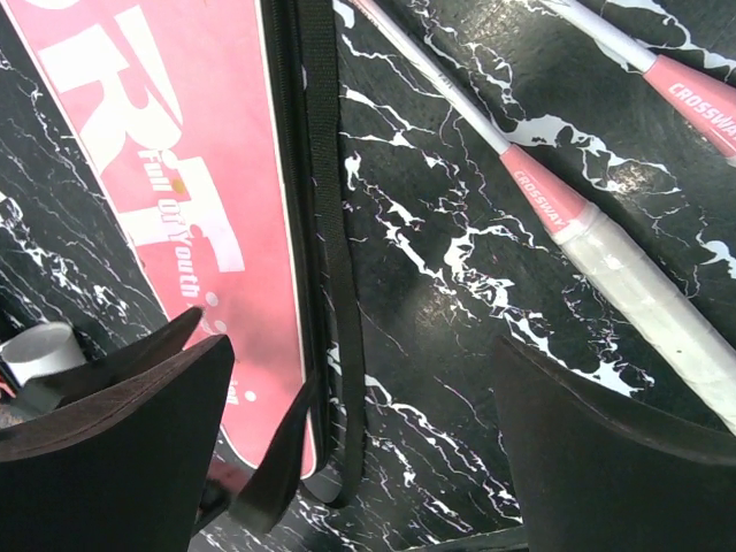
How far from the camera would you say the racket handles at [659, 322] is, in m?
0.23 metres
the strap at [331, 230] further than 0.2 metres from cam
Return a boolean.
True
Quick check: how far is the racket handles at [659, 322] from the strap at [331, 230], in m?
0.19 metres
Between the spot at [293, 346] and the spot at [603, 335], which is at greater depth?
The spot at [293, 346]
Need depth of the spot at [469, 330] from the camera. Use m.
0.31 metres
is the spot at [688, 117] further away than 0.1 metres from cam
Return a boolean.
True
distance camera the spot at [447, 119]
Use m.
0.25 metres
